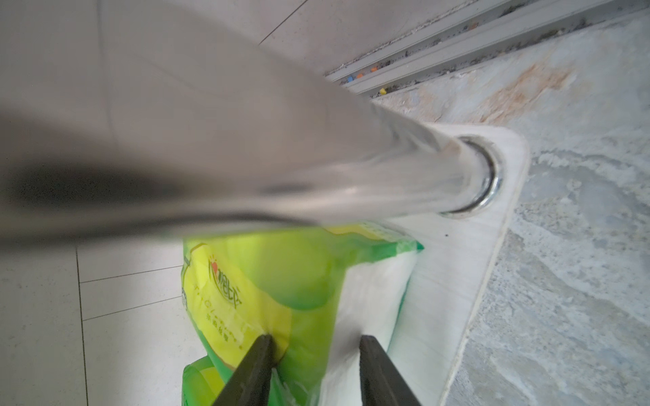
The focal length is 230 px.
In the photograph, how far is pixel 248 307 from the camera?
100 mm

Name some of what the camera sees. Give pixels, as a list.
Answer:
- shiny corner post (246, 157)

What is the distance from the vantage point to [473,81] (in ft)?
0.475

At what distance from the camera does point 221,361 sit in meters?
0.120

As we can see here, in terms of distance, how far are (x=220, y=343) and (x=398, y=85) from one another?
0.222 metres

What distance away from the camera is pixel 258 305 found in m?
0.095

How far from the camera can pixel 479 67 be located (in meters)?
0.143

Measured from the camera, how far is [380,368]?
2.86 inches

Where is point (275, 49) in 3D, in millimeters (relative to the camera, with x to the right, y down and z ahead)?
(-42, -166, 245)

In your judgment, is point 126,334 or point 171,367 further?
point 171,367

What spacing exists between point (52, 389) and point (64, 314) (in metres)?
0.069

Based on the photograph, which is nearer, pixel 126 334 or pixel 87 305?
pixel 87 305

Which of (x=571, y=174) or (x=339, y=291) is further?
(x=571, y=174)

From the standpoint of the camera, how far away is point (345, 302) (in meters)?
0.078

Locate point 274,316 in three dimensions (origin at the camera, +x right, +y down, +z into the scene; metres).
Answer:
(-0.016, 0.037, 0.088)

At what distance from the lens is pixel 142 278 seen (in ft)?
0.843

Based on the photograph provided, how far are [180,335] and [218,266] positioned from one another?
23.8cm
